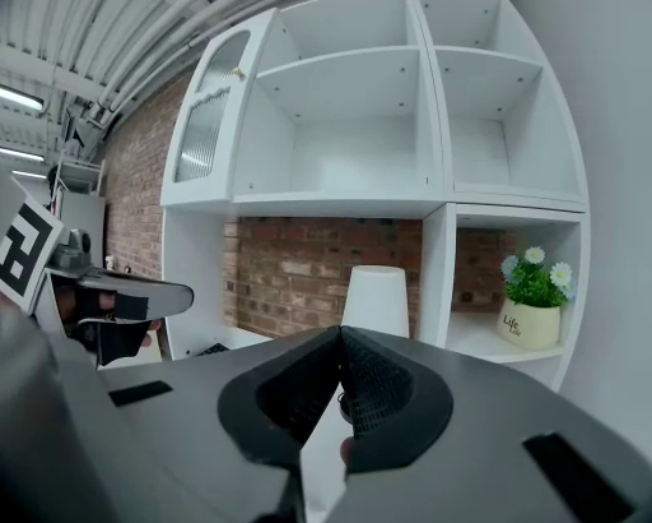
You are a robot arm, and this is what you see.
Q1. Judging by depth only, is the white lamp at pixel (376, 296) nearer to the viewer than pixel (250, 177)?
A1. Yes

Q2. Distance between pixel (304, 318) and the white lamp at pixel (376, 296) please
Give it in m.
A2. 0.40

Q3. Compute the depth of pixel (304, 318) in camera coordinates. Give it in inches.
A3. 27

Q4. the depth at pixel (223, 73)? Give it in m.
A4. 0.36

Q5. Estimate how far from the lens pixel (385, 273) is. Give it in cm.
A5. 35

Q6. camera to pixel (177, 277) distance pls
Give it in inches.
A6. 21

